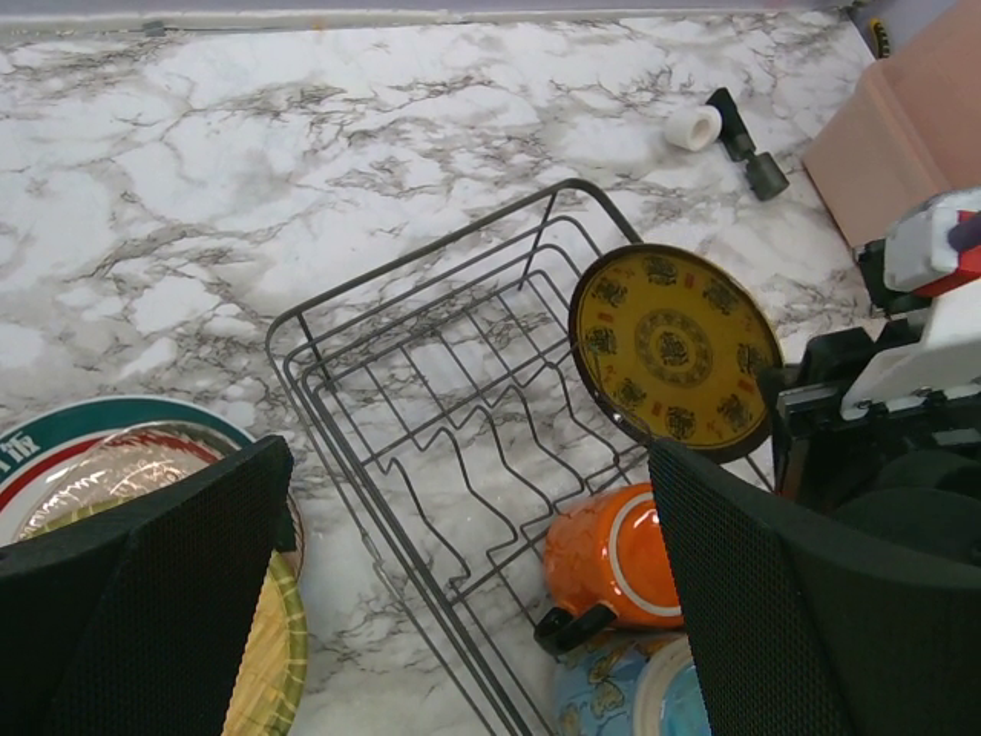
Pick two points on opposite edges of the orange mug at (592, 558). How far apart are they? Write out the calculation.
True size ~ 7.7 cm
Endpoints: (579, 505), (608, 625)
Apparent size = sqrt((608 - 579)**2 + (625 - 505)**2) = 123 px
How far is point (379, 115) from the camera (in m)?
0.53
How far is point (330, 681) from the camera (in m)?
0.38
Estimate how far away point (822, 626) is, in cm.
7.3
